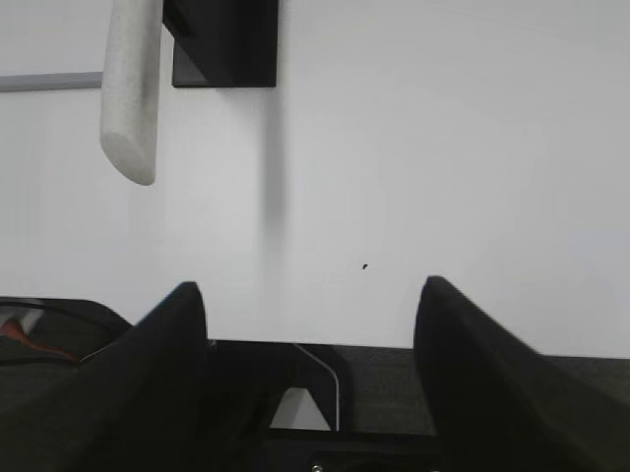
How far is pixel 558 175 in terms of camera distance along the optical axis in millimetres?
328

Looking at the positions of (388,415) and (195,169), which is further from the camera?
(388,415)

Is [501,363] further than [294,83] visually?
No

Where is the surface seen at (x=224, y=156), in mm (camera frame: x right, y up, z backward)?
(-67, 44, -352)

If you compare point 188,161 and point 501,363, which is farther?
point 188,161

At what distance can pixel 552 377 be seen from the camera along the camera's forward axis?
0.252 ft

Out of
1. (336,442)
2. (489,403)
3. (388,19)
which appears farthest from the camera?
(388,19)

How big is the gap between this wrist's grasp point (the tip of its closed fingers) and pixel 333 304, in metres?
0.214

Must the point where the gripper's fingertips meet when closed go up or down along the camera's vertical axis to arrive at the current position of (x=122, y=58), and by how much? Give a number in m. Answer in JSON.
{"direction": "up", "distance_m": 0.093}

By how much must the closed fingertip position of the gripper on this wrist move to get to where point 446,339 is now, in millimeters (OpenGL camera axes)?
(27, 1, 23)

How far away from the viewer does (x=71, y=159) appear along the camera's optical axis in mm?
363

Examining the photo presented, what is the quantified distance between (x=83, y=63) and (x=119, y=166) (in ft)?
0.654

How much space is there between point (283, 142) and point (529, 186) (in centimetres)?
17.3

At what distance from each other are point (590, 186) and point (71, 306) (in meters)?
0.373

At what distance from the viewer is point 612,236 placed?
1.051 ft

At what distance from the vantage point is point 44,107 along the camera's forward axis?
371 millimetres

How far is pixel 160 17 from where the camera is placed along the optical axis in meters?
0.230

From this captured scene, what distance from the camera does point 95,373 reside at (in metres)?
0.079

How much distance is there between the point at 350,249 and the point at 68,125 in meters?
0.232

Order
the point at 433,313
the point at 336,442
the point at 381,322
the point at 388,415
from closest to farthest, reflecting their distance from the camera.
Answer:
the point at 433,313 < the point at 336,442 < the point at 381,322 < the point at 388,415

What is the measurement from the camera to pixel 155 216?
35.1 centimetres

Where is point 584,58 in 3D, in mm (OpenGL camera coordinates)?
(185, 110, -337)

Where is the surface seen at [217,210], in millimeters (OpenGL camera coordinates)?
(-72, 5, -348)

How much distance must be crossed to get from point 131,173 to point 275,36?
187mm

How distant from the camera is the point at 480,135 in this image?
33.7cm

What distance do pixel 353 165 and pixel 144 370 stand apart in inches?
10.81

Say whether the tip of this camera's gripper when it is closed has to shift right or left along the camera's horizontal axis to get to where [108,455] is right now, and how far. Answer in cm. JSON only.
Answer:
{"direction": "left", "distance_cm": 2.7}
